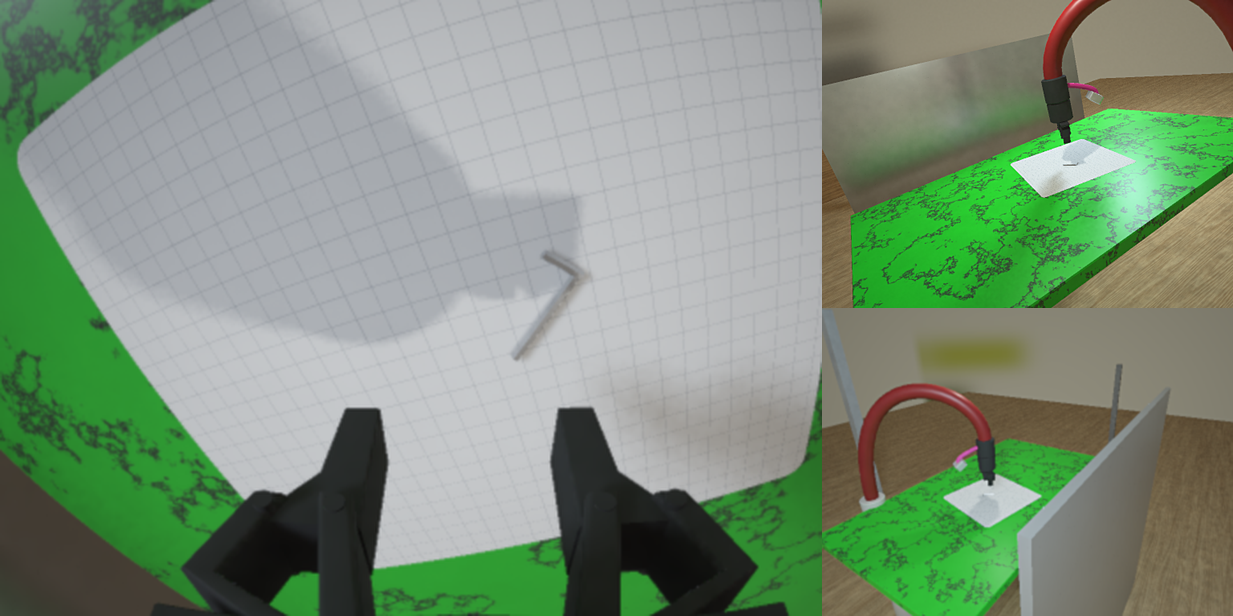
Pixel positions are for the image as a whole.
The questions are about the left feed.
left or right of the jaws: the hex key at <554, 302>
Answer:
Right
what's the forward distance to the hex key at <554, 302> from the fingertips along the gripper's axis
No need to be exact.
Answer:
7 cm
